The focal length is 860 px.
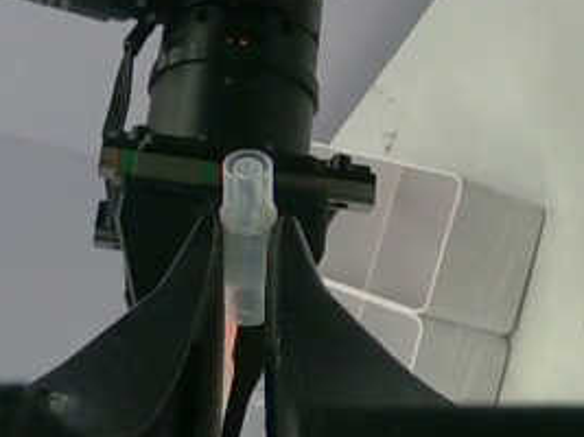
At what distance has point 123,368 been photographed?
0.284ft

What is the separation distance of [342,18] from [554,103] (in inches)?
13.22

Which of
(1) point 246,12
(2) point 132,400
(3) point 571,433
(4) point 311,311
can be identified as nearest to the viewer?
(3) point 571,433

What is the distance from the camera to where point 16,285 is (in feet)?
2.952

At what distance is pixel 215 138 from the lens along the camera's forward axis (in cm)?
24.3

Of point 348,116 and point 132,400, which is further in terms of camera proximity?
point 348,116

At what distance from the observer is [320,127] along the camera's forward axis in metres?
0.999

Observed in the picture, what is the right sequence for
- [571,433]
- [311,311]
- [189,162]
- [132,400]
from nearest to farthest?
[571,433] < [132,400] < [311,311] < [189,162]

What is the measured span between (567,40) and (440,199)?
0.147 m

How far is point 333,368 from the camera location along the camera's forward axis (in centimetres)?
8.6

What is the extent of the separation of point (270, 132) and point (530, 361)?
1.164 feet

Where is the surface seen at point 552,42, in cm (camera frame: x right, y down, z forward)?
(19.2, -13.0, 61.7)

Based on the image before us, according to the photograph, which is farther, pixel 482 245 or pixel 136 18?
pixel 482 245

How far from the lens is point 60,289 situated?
3.017 ft

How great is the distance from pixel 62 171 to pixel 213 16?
2.545 feet

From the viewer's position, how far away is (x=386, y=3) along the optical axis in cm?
86.2

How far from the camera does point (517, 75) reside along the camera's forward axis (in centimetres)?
65.1

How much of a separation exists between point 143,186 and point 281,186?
0.038 meters

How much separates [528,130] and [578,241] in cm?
11.2

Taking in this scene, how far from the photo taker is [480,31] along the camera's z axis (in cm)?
71.6

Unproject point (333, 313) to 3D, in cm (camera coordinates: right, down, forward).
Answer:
(0.5, 1.1, 10.2)

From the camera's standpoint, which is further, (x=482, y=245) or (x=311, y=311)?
(x=482, y=245)

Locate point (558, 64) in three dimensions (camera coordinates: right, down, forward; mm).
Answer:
(192, -111, 605)
